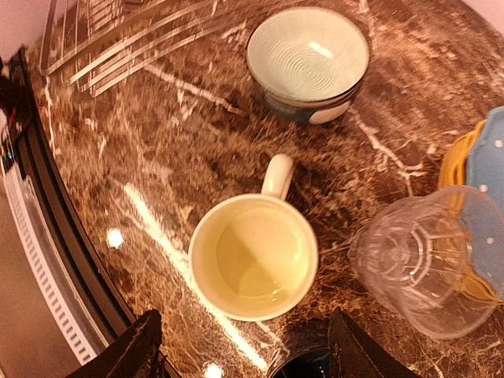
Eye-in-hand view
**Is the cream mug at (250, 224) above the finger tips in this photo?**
yep

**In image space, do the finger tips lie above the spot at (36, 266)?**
nope

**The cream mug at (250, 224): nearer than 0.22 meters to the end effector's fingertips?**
yep

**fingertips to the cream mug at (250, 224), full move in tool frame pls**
right 0.004 meters, down 0.022 meters, forward 0.108 meters

